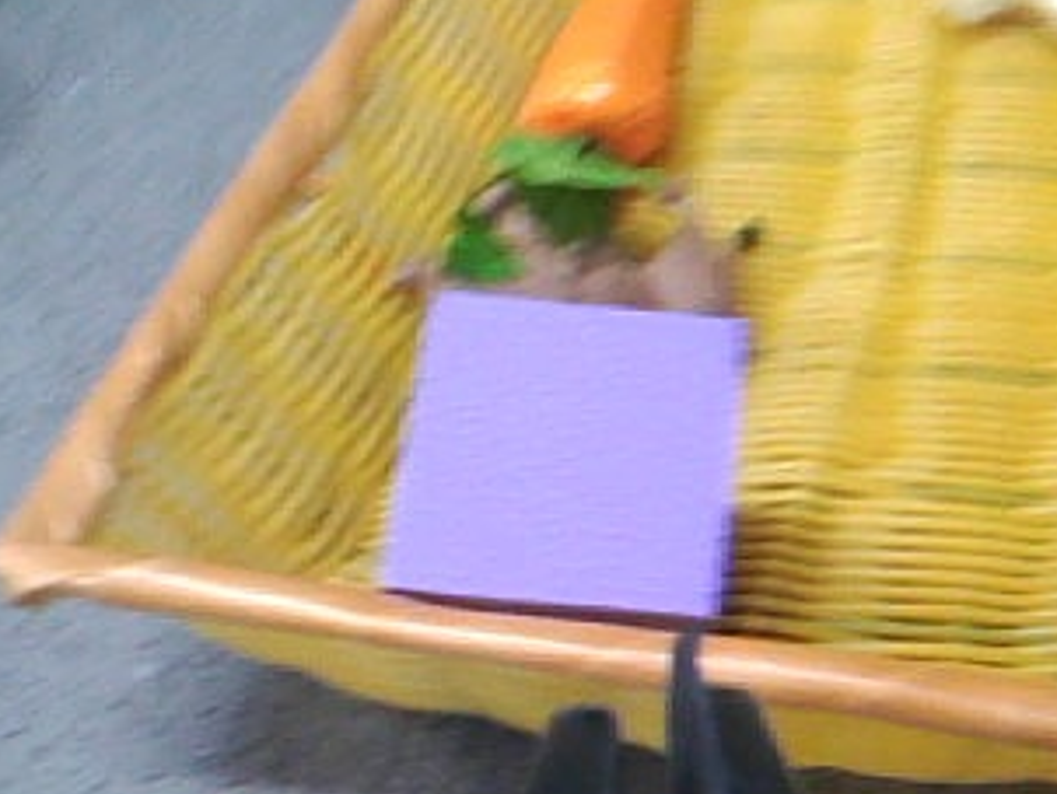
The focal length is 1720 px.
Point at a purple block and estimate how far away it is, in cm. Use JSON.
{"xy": [572, 435], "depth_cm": 31.5}
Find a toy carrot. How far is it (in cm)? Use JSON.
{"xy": [603, 85], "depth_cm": 47.4}
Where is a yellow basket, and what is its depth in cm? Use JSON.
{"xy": [992, 260], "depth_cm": 47.4}
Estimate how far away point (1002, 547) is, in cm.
38.4
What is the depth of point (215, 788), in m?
0.348
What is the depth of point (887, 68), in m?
0.537
